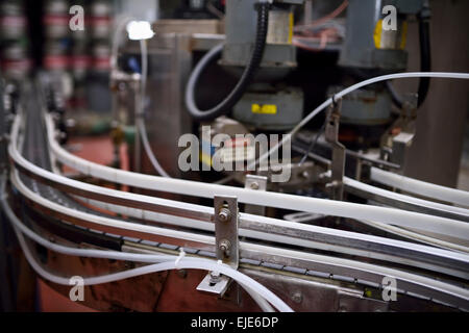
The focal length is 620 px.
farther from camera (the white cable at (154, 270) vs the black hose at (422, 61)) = black hose
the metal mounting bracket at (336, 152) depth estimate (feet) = 4.5
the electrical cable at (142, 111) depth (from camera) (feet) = 7.2
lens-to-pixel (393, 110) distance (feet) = 5.4
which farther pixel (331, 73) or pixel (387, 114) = pixel (331, 73)
